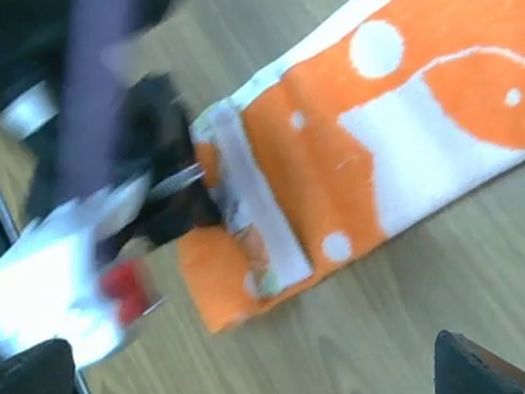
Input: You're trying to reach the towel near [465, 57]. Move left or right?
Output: right
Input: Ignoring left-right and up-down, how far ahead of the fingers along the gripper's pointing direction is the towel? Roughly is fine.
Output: 8 inches
